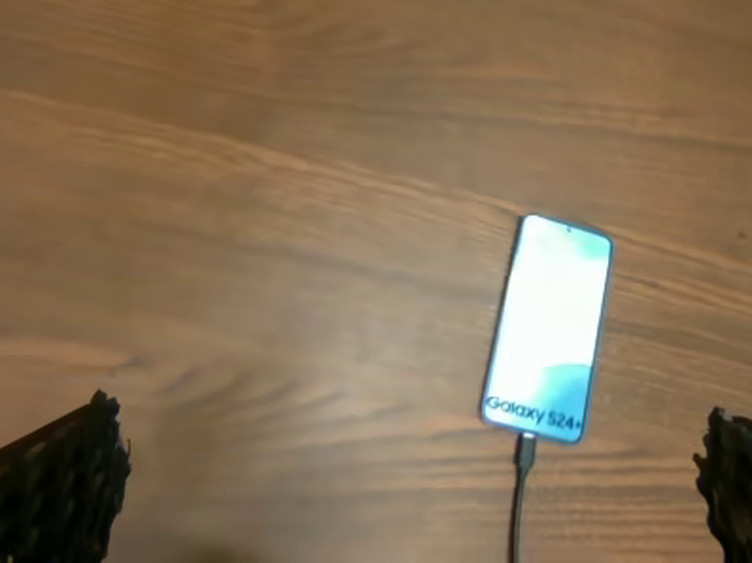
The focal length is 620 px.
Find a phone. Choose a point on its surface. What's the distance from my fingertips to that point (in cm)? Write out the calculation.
Where the fingertips would meet: pixel (413, 441), depth ≈ 9.5 cm
Phone: pixel (554, 301), depth ≈ 45.6 cm
Ahead = object depth − fingertip depth = 45.6 − 9.5 = 36.1 cm
Right of the fingertips ≈ 10.1 cm
Down from the fingertips ≈ 2.3 cm
Distance = √(ahead² + right² + down²) = √(36.1² + 10.1² + 2.3²) = 37.6 cm
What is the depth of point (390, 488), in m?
0.408
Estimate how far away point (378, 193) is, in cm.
46.1
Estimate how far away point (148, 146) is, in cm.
43.9
